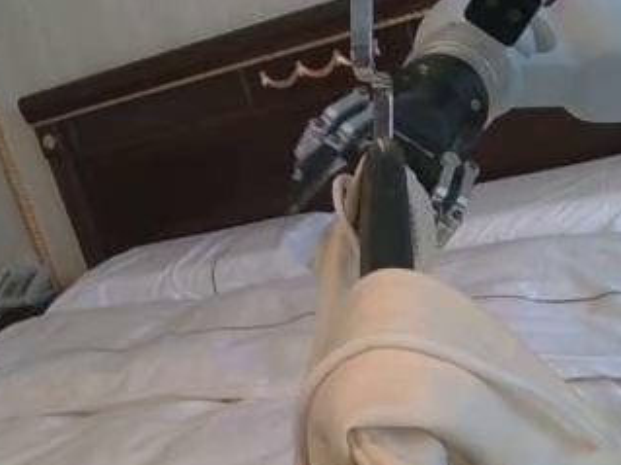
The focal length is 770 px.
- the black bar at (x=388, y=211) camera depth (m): 0.315
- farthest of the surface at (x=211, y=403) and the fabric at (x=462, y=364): surface at (x=211, y=403)
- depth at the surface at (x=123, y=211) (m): 2.454
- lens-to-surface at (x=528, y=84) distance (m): 0.574
